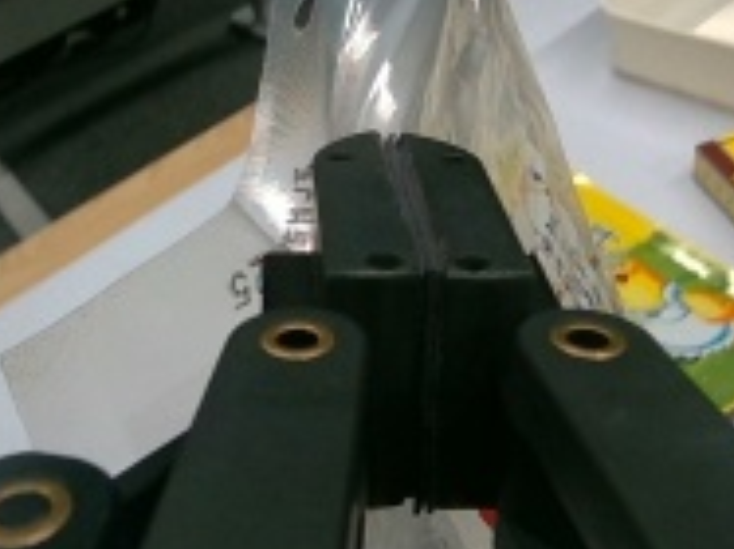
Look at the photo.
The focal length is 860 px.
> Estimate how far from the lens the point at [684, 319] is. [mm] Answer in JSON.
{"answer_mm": 389}
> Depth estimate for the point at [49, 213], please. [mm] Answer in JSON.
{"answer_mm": 1736}
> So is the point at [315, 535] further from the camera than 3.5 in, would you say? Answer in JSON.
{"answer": false}
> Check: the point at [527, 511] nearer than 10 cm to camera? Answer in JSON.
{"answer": true}
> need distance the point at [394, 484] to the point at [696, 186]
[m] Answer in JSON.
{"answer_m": 0.430}
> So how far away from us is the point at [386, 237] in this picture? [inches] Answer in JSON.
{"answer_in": 3.7}
